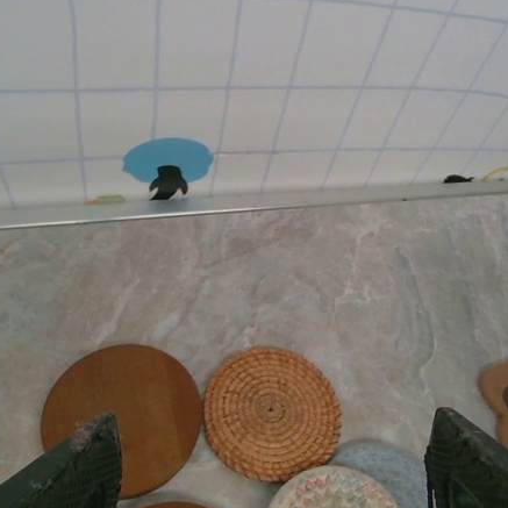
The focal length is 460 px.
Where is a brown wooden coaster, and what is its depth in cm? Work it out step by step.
Pixel: (136, 383)
Endpoints: (63, 375), (190, 454)
Size in the image = sqrt((190 - 63)^2 + (454 - 375)^2) = 150 px
Real size ≈ 10.9 cm
Distance from the camera = focal length * real size / size in the image = 460 * 10.9 / 150 = 33.4 cm
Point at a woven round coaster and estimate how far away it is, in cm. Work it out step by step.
Pixel: (273, 415)
Endpoints: (205, 414), (340, 414)
Size in the image = 340 - 205 = 135 px
Real size ≈ 10.4 cm
Distance from the camera = focal length * real size / size in the image = 460 * 10.4 / 135 = 35.4 cm
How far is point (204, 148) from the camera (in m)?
0.464
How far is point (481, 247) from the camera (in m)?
0.520
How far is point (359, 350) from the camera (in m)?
0.403
